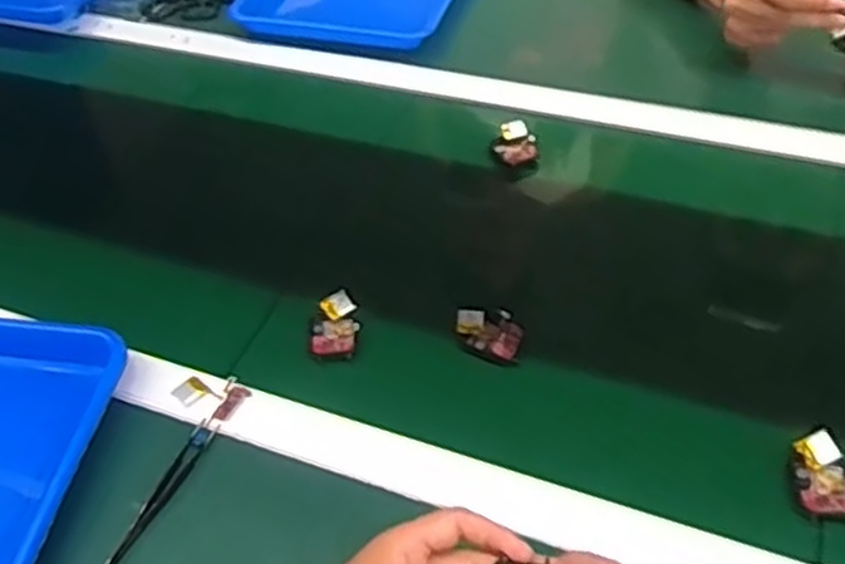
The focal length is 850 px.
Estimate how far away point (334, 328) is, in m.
0.65
